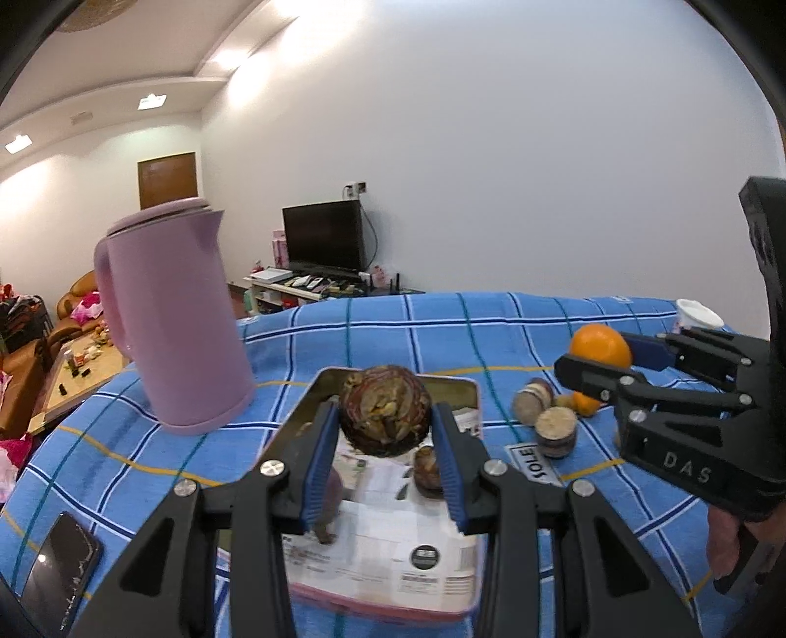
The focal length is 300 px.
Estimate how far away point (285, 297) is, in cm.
205.4
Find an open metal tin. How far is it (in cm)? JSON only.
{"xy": [393, 564], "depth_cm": 15.0}
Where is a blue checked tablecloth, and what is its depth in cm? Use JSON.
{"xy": [491, 323], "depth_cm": 37.9}
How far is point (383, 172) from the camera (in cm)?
156.2
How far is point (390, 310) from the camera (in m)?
0.40
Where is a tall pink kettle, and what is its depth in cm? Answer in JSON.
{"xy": [172, 319], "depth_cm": 22.1}
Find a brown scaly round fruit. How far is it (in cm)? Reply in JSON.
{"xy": [386, 410], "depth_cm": 11.0}
